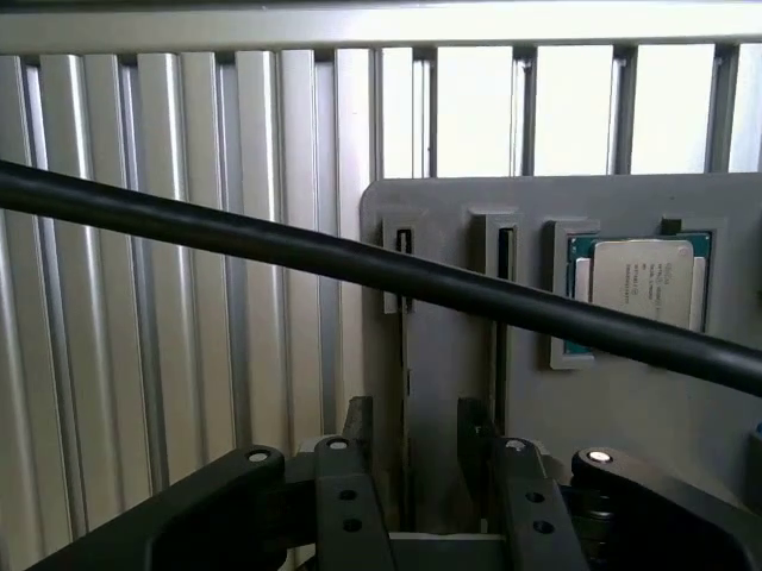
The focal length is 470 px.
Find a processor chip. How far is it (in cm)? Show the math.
Location: (641, 276)
Opposite edges: (592, 276), (693, 284)
Apparent size = √((693 - 592)² + (284 - 276)²) = 101 px
True size ≈ 3.8 cm
Distance from the camera = focal length · true size / apparent size = 470 · 3.8 / 101 = 17.7 cm
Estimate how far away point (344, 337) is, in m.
0.201
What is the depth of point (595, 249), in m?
0.173
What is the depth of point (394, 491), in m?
0.203
